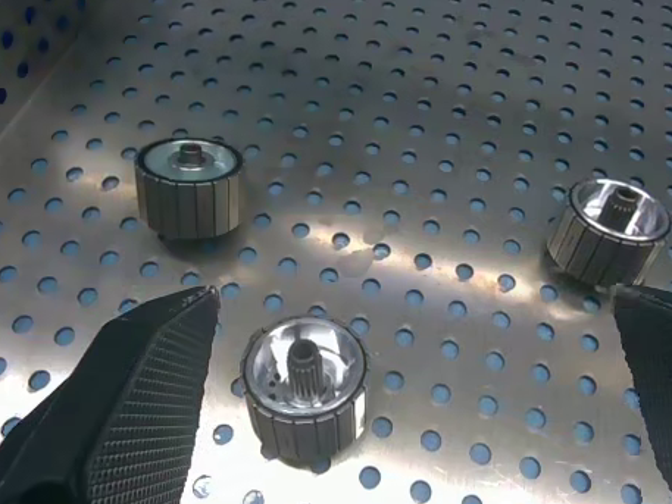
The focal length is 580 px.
### In this image, which is closer: pixel (338, 260) or pixel (44, 55)?
Pixel (338, 260).

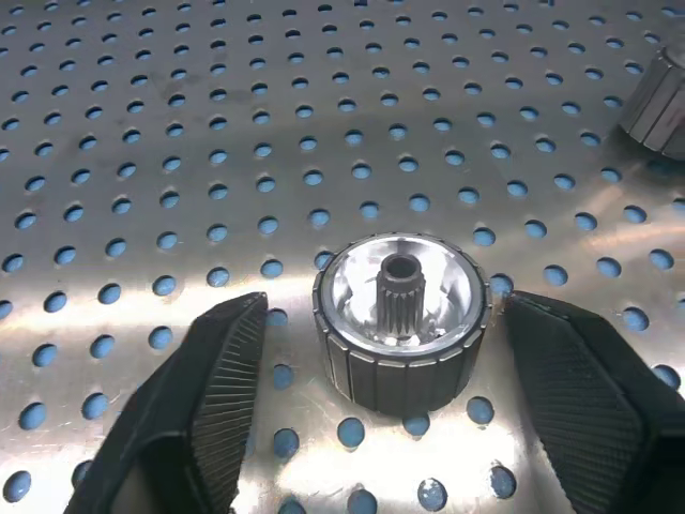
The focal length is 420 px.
### In this image, which is closer: pixel (674, 263) or pixel (645, 38)?
Pixel (674, 263).

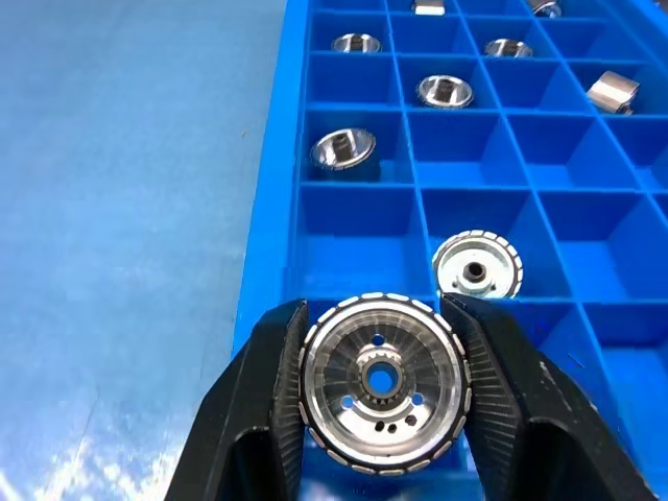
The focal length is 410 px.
### In this image, which is closer: pixel (538, 354) or pixel (40, 325)?
Pixel (538, 354).

